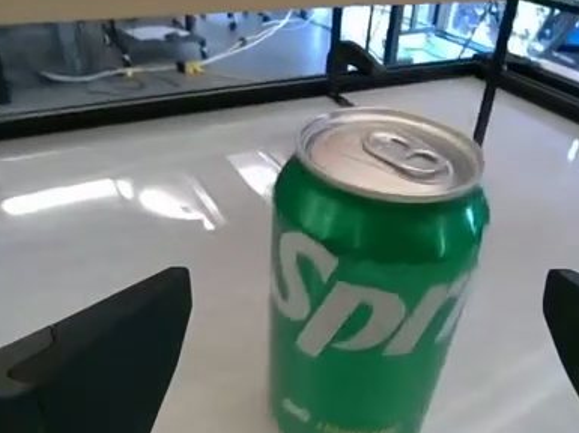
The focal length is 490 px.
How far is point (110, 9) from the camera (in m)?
0.193
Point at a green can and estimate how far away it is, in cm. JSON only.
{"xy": [381, 220], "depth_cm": 12.6}
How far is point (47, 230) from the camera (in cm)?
29.8
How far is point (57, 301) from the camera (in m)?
0.251
